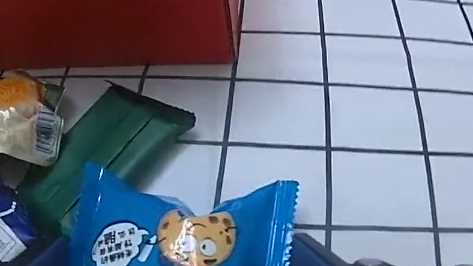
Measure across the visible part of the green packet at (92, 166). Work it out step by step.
True span ≈ 8.0 cm
Endpoints: (34, 225), (158, 100)
Apparent span = √((158 - 34)² + (225 - 100)²) = 176 px
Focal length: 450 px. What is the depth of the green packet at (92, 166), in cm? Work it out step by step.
Distance = focal length × true span / apparent span = 450 × 8.0 / 176 = 20.5 cm
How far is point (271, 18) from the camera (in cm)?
24.8
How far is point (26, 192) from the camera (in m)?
0.19
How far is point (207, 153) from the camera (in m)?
0.20
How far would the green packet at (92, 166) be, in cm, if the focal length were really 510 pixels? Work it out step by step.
Distance = focal length × true span / apparent span = 510 × 8.0 / 176 = 23.2 cm
